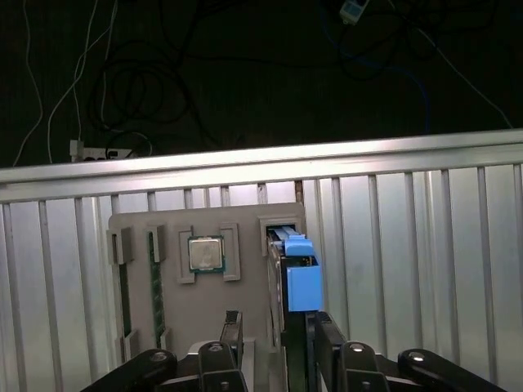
Q: Suppose a calibration error shifted a marker from the disk to the processor chip at (206, 254). In which direction is the shift, left or right?
A: left
Q: If the rule is 'grab the processor chip at (206, 254) unless it is farther from the camera than the disk', should the processor chip at (206, 254) be grabbed?
A: no
Q: The disk is not as close as the processor chip at (206, 254) to which side edge of the photo, left or right?
A: left
